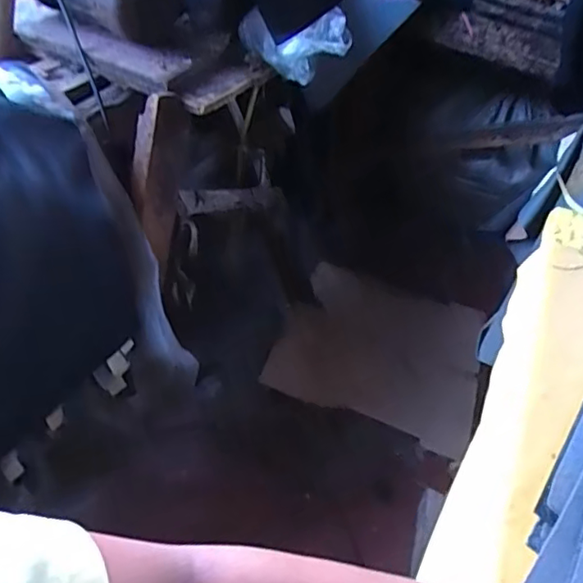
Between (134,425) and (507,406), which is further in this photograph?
(134,425)

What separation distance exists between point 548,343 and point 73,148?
652 mm

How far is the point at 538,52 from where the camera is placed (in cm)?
140.5

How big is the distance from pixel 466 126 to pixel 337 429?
94.3 centimetres

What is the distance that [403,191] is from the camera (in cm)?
175.9

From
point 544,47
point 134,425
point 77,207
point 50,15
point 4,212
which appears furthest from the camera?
point 544,47

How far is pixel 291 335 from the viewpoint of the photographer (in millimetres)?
1489

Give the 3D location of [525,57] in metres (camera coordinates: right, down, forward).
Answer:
(0.567, -0.567, 1.412)

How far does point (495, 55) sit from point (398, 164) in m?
0.401

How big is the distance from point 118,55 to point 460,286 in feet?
3.844

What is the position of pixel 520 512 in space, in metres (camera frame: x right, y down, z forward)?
(0.162, 0.156, 0.417)

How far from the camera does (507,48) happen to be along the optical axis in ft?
4.622

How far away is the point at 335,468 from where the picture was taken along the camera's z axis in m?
1.201

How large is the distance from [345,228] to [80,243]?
108.9cm

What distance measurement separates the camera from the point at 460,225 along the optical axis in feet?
5.805

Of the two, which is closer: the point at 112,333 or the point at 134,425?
the point at 112,333

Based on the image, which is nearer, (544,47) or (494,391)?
(494,391)

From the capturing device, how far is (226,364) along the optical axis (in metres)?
1.471

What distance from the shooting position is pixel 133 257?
973 mm

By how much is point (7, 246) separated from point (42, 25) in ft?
1.665

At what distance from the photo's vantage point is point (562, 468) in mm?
439

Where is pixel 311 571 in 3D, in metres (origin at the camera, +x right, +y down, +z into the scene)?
(0.011, 0.153, 0.324)

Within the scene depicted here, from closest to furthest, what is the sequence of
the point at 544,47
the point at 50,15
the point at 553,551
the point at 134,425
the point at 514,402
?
1. the point at 553,551
2. the point at 514,402
3. the point at 50,15
4. the point at 134,425
5. the point at 544,47
